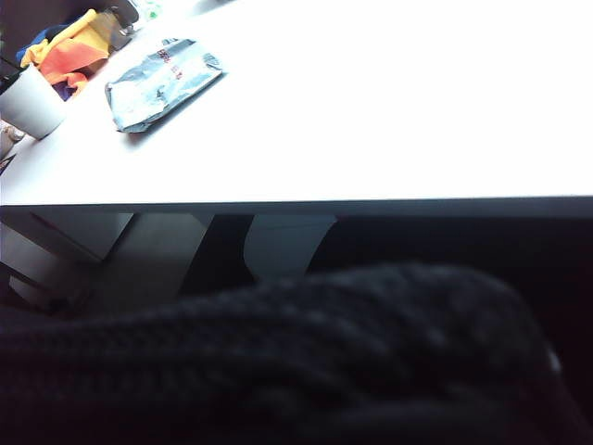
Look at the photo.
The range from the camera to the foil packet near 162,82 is 80.1 centimeters.
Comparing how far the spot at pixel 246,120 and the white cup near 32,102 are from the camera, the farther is the white cup near 32,102.
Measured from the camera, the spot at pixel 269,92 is 63.6 centimeters away.
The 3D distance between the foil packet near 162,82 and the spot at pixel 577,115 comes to 69.4 centimeters.
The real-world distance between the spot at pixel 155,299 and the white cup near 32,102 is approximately 112.9 centimeters.
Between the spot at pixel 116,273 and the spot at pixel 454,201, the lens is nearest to the spot at pixel 454,201.
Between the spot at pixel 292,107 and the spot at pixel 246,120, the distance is 8.2 centimeters.
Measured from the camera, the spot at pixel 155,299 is 202.5 centimeters away.
